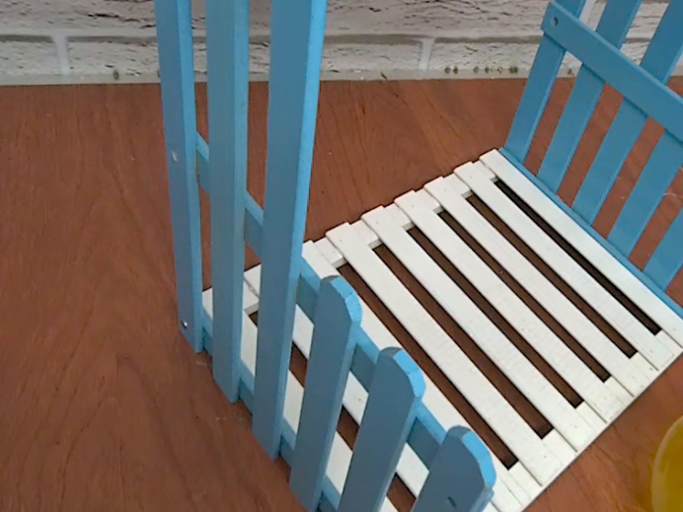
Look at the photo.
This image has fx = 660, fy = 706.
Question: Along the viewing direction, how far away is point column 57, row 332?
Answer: Its depth is about 41.9 cm.

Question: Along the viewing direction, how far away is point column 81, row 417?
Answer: Its depth is about 38.8 cm.

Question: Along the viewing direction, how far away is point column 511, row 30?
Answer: Its depth is about 65.5 cm.

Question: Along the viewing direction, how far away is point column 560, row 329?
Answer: Its depth is about 44.8 cm.

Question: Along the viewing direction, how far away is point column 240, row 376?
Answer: Its depth is about 38.7 cm.

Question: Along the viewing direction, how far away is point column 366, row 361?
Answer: Its depth is about 25.9 cm.

